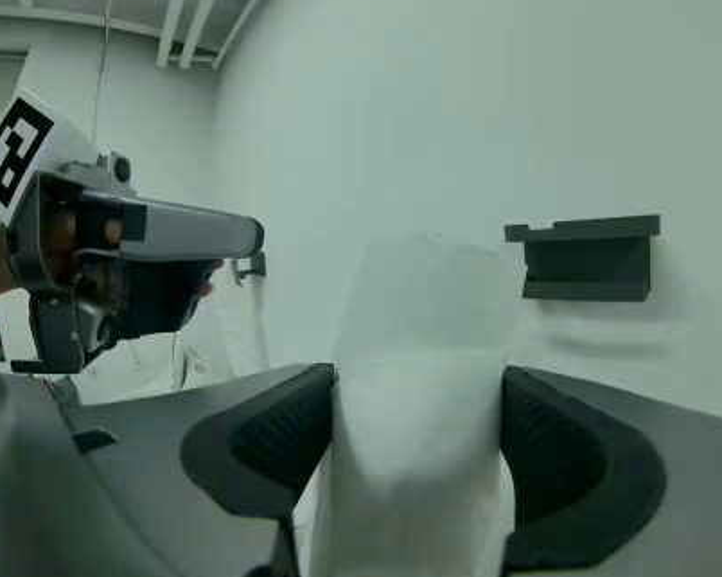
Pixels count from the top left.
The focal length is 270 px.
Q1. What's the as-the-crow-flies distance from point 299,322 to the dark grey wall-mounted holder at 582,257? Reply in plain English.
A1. The distance is about 82.7 centimeters.

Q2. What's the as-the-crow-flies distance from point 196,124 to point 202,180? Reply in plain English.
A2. The distance is about 45.4 centimeters.

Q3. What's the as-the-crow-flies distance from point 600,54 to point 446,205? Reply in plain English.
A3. The distance is about 34.6 centimeters.

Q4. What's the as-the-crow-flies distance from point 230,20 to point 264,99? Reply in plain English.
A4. The distance is about 141.0 centimeters.

